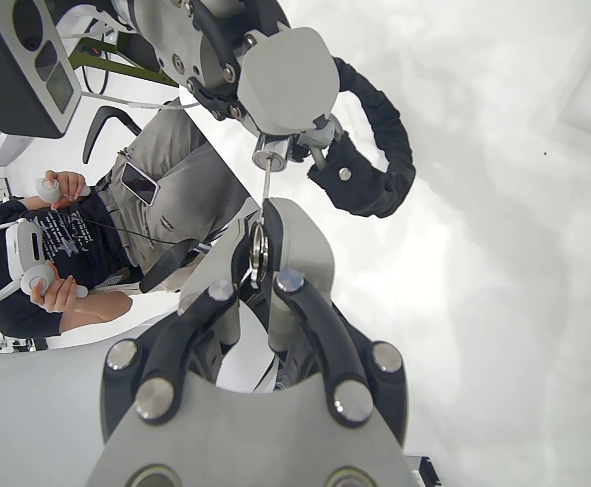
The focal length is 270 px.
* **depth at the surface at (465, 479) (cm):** 38
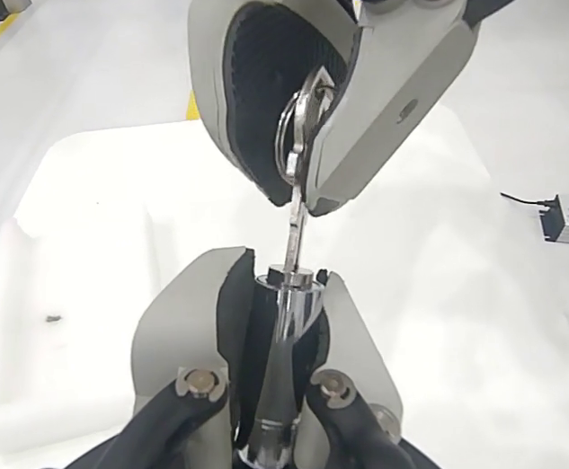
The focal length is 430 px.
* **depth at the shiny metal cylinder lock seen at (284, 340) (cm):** 11
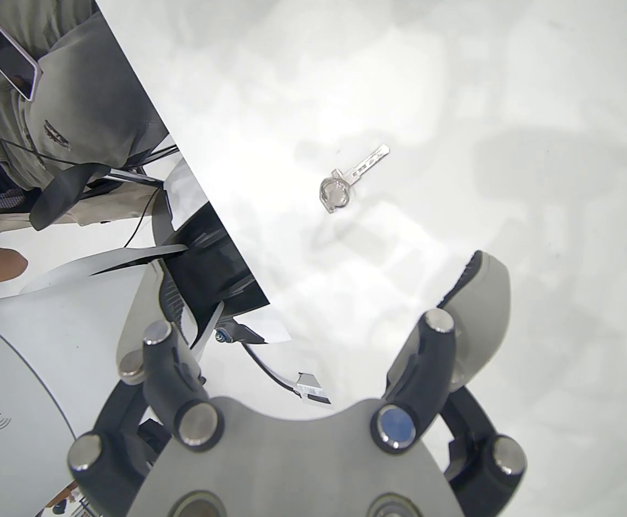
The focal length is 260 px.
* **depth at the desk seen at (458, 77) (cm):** 14
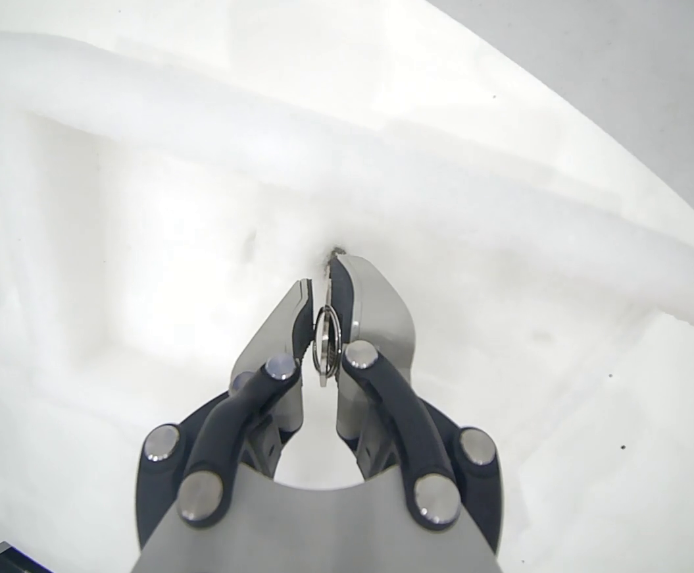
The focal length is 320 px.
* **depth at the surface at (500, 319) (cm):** 16
